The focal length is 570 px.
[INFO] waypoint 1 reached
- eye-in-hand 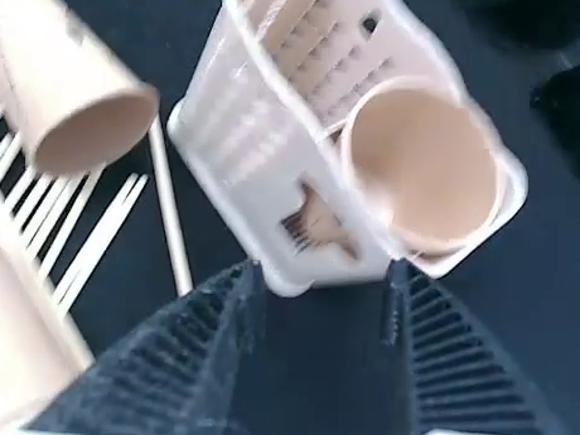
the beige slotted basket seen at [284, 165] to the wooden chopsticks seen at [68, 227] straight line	14.0cm.
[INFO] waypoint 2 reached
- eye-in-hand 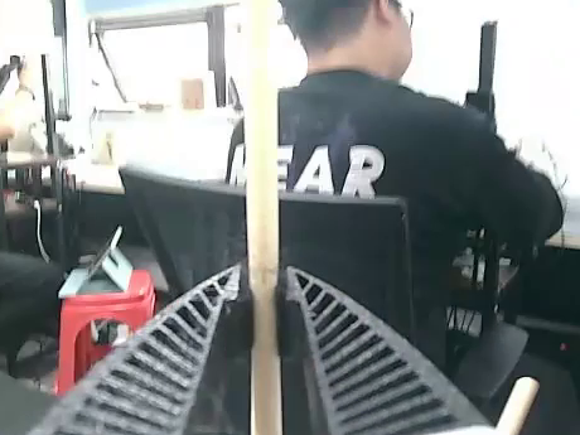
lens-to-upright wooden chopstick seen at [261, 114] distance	12.5cm.
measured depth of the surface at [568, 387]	99.1cm.
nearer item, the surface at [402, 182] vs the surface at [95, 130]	The surface at [402, 182].
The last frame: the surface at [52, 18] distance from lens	271.5cm.
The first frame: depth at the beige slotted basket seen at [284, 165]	26.8cm.
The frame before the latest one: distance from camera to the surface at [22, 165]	32.9cm.
